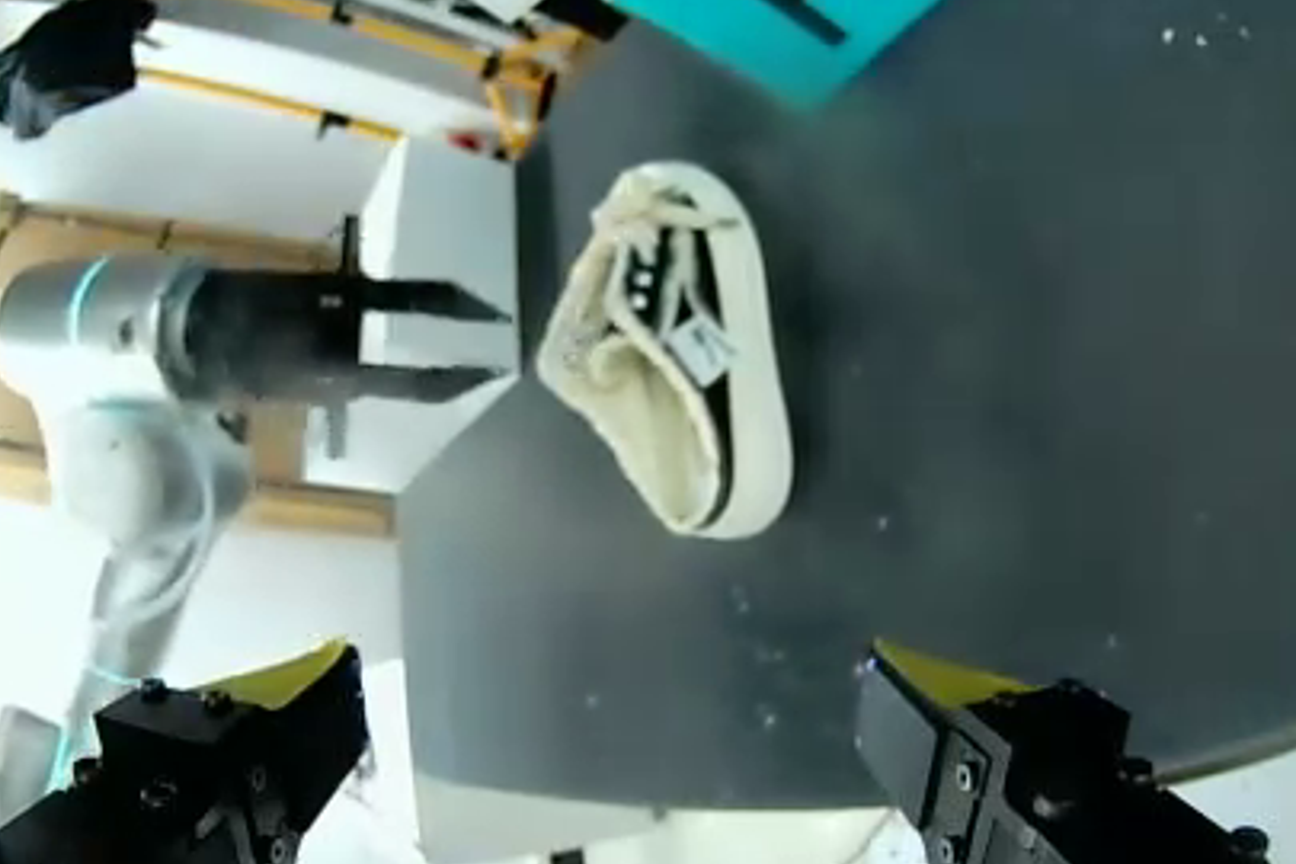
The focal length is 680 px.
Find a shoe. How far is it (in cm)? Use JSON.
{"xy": [660, 356], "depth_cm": 34.4}
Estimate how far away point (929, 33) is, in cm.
30.8
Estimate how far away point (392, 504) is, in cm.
163.9
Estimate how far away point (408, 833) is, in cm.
115.4
